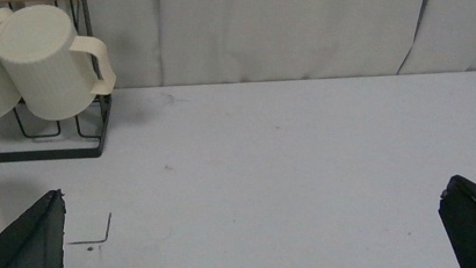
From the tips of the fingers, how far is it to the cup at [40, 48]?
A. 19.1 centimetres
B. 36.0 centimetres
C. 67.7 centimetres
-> B.
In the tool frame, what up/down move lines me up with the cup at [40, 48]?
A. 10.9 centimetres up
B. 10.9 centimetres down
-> B.
